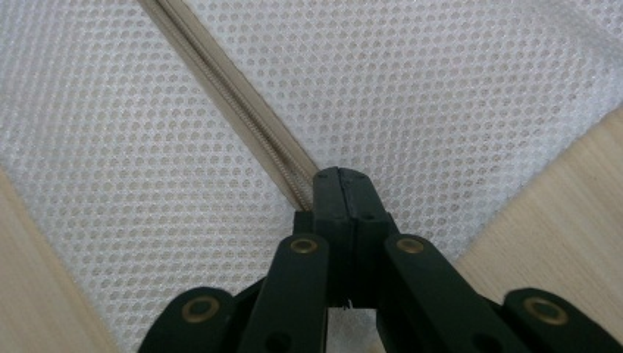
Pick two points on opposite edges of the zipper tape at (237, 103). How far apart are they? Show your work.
True size ≈ 1.4 cm
Edges: (219, 108), (250, 84)
Size in the image = √((250 − 219)² + (108 − 84)²) = 39 px
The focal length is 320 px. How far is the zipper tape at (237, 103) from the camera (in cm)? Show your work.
Depth = focal length × true size / size in the image = 320 × 1.4 / 39 = 11.5 cm
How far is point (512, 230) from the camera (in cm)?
11.1
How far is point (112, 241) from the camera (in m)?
0.110
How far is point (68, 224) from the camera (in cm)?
11.0
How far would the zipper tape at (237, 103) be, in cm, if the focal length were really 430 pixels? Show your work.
Depth = focal length × true size / size in the image = 430 × 1.4 / 39 = 15.4 cm
